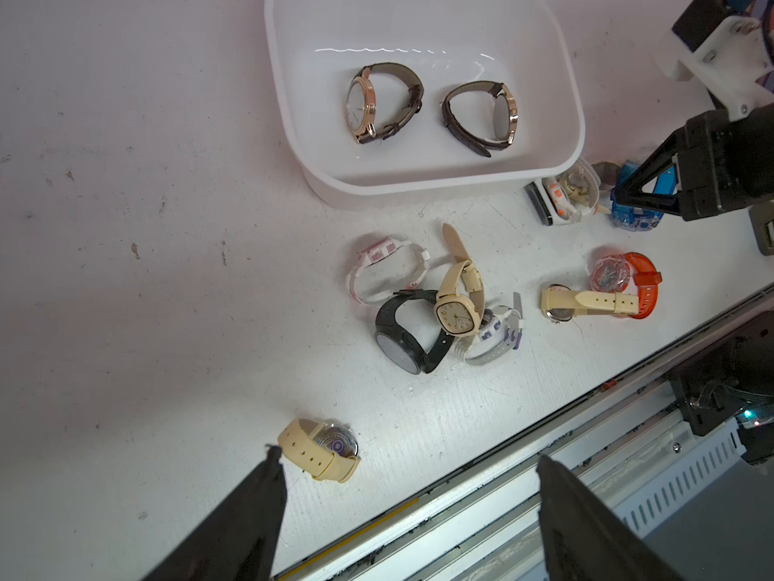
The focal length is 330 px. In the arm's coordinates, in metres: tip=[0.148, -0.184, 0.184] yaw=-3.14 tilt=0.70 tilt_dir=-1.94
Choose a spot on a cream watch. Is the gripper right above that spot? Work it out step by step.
Cream watch: pixel (321, 455)
Where the gripper would land: (341, 400)
Gap right in the image ≈ -0.018 m
Gap up in the image ≈ -0.020 m
Image right, in the arm's axes = (cos(yaw), sin(yaw)) = (cos(-3.14), sin(-3.14)) = (-1.000, -0.002)
Image up, in the arm's axes = (-sin(yaw), cos(yaw)) = (0.002, -1.000)
Move = gap right × image right + gap up × image up = -0.018 × (-1.000, -0.002) + (-0.020) × (0.002, -1.000) = (0.018, 0.020) m
New position = tip + move = (0.148, -0.184) + (0.018, 0.020) = (0.166, -0.164) m
Distance to move = √(0.018² + 0.020²) = 0.027 m
Lined up (within 0.02 m)? 0.027 ≥ 0.02, so no
